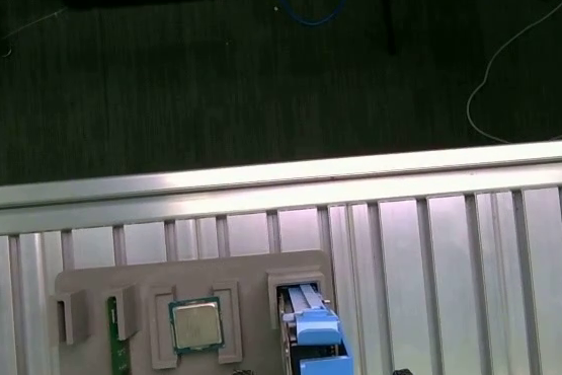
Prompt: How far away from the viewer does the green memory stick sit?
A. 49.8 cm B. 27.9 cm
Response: B.

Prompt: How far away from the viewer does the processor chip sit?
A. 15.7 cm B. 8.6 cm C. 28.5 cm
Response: C.

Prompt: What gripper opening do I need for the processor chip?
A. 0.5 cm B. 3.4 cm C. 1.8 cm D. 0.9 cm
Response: B.

